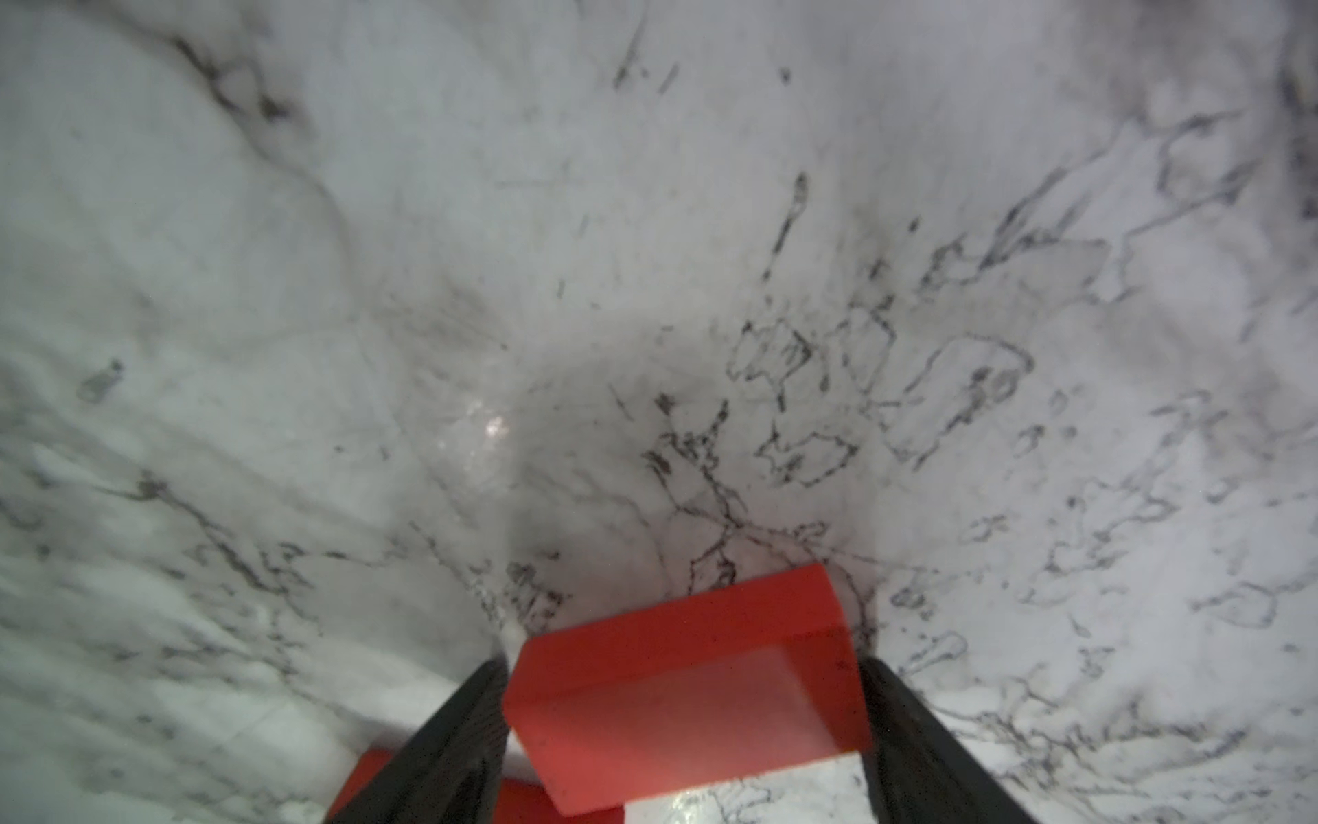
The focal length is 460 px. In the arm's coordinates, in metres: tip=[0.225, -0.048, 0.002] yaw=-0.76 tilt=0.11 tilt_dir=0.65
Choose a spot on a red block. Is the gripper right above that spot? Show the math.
Red block: pixel (757, 684)
Where the gripper would land: (673, 681)
Offset right in the picture ≈ 0.013 m
Offset up in the picture ≈ 0.017 m
Picture right, in the arm's axes = (cos(yaw), sin(yaw)) = (cos(-0.76), sin(-0.76)) = (0.725, -0.689)
Picture up, in the arm's axes = (-sin(yaw), cos(yaw)) = (0.689, 0.725)
Move = offset right * picture right + offset up * picture up = 0.013 * (0.725, -0.689) + 0.017 * (0.689, 0.725) = (0.021, 0.003) m
Goal = tip + move = (0.225, -0.048) + (0.021, 0.003) = (0.246, -0.045) m
Length of the move = sqrt(0.021^2 + 0.003^2) = 0.021 m
Lined up (within 0.02 m)? 0.021 >= 0.02, so no
